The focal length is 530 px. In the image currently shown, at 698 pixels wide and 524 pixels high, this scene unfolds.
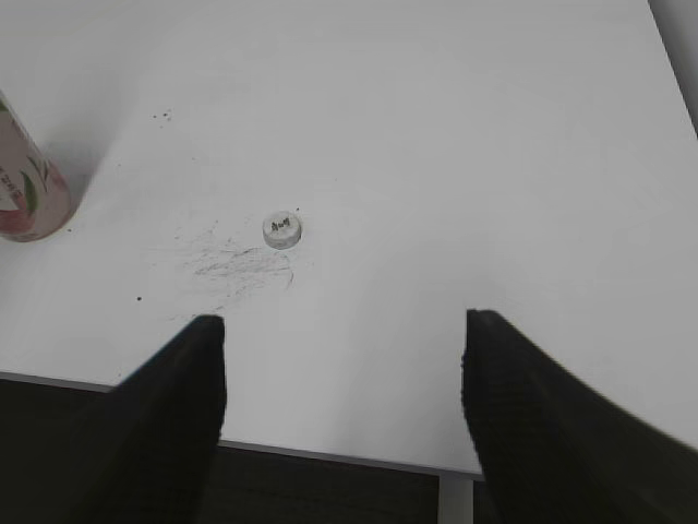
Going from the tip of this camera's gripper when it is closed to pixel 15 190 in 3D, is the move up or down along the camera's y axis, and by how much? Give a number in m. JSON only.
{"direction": "up", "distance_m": 0.063}

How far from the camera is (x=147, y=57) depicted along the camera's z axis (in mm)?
556

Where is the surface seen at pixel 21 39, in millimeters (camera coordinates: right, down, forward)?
(-349, -214, 570)

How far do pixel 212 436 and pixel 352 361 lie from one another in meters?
0.264

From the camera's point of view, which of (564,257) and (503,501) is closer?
(503,501)

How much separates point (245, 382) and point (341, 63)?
0.343 metres

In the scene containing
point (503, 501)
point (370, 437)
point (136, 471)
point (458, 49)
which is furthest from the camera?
point (458, 49)

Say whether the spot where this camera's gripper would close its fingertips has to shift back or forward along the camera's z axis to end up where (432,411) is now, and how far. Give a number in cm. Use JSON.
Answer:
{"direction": "forward", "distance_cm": 22.9}

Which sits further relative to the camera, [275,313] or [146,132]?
[146,132]

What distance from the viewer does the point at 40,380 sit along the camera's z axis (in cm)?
36.7

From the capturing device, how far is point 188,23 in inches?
23.15

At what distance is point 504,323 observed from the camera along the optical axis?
111 mm

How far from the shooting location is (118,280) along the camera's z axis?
15.93 inches

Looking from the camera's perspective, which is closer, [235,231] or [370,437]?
[370,437]

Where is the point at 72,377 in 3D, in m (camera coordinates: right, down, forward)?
(-0.187, 0.090, 0.361)

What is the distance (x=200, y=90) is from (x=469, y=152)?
268mm

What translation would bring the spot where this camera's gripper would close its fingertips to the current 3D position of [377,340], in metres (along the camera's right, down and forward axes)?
(0.020, 0.044, 0.257)

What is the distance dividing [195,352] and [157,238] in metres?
0.352

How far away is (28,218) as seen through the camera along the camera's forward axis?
16.05 inches

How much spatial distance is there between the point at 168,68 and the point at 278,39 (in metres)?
0.118

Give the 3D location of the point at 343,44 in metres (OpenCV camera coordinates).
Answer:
(-0.009, -0.210, 0.570)

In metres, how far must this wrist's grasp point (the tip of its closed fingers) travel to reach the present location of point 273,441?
0.245

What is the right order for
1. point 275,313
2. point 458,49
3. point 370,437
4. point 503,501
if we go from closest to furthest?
point 503,501, point 370,437, point 275,313, point 458,49

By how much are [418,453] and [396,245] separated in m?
0.157

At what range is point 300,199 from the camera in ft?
1.481

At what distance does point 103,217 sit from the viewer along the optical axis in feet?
1.440

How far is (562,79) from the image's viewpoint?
53.7cm
